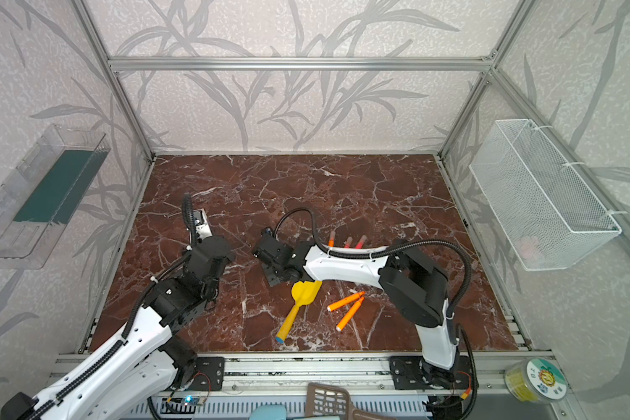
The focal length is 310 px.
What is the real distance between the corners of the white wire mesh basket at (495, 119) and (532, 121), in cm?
9.3
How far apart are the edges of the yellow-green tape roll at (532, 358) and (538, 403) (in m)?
0.09
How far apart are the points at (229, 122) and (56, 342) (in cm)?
82.3
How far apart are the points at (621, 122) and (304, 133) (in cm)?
84.4
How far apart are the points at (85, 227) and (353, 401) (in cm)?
84.4
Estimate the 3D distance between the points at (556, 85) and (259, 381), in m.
1.04
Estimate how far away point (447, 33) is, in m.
0.93
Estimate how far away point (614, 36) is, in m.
0.64
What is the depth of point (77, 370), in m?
0.44
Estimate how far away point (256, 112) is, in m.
1.14
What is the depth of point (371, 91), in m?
1.07
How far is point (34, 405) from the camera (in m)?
0.41
